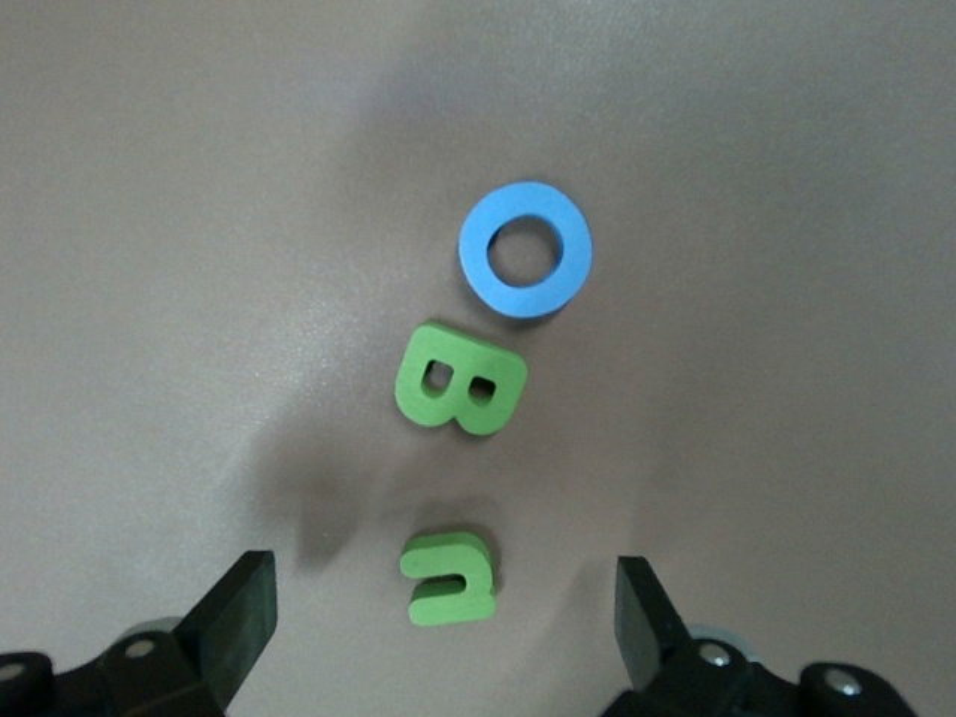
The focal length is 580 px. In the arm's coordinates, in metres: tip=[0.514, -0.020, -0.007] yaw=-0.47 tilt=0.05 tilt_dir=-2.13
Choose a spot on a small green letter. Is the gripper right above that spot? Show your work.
Small green letter: at (448, 577)
Where the gripper would land: (446, 583)
Error right in the picture ≈ 0.000 m
Error up in the picture ≈ 0.001 m
Picture right, in the arm's axes = (cos(yaw), sin(yaw)) = (cos(-0.47), sin(-0.47)) = (0.892, -0.453)
Picture up, in the arm's axes = (-sin(yaw), cos(yaw)) = (0.453, 0.892)
Move = error right × picture right + error up × picture up = 0.000 × (0.892, -0.453) + 0.001 × (0.453, 0.892) = (0.000, 0.001) m
New position = tip + move = (0.514, -0.020) + (0.000, 0.001) = (0.514, -0.019) m
Length of the move = √(0.000² + 0.001²) = 0.001 m
Lined up (within 0.02 m)? 0.001 < 0.02, so yes
